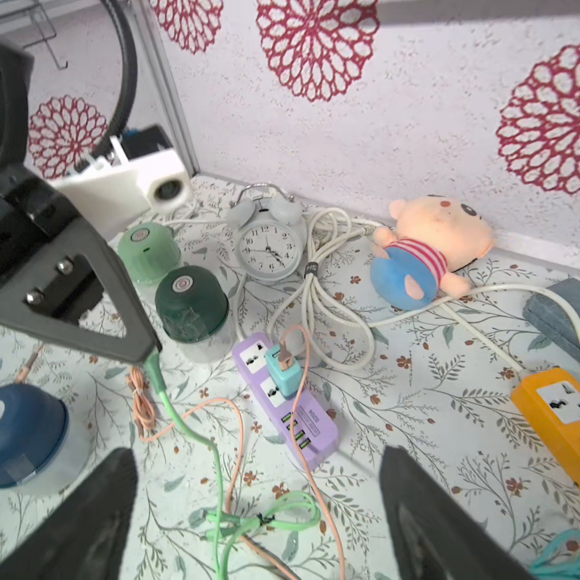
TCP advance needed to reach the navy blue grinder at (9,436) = 15.0cm
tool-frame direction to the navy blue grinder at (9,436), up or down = down
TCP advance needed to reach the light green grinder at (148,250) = 37.6cm
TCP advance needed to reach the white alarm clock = 39.9cm
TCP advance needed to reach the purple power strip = 20.5cm
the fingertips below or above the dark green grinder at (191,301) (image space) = below
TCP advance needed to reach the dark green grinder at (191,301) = 27.0cm
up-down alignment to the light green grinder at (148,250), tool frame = down by 8.1cm
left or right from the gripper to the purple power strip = right
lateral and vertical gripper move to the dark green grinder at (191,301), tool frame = left by 8.1cm, then down by 9.9cm
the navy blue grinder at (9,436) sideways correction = left by 23.9cm
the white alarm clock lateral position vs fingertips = right by 1.1cm
